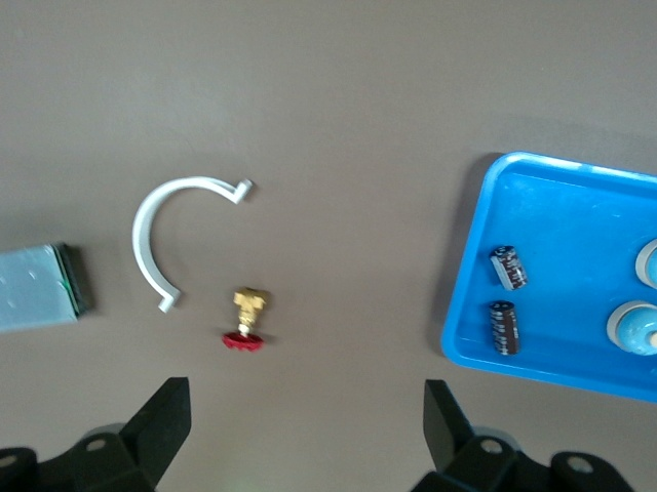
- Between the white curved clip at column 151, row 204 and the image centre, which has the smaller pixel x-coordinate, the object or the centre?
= the object
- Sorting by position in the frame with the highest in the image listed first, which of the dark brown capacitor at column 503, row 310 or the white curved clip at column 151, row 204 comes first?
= the white curved clip
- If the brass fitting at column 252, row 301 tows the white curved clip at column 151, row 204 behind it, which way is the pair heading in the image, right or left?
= right
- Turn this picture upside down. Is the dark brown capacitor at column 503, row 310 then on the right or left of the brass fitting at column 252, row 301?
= left
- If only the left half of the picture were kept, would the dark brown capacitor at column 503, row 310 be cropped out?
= yes
